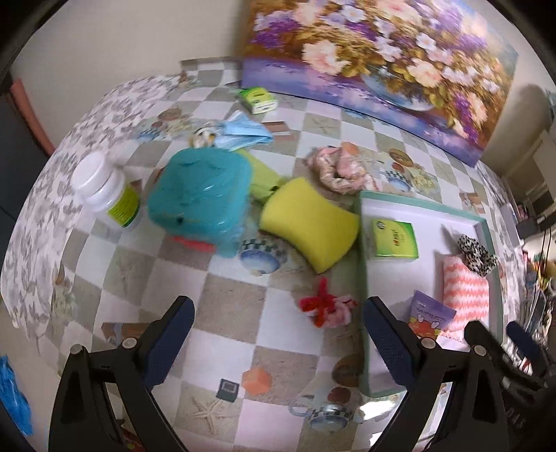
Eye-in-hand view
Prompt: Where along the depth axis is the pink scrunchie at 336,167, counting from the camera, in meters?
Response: 0.258 m

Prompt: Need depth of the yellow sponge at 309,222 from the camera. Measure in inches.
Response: 8.4 in

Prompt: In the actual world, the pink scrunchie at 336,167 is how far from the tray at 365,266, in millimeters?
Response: 134 mm

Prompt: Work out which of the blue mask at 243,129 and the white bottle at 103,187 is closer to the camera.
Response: the white bottle

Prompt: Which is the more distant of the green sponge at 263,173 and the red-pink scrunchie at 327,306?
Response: the green sponge

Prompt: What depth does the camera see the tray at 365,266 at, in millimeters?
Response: 198 mm

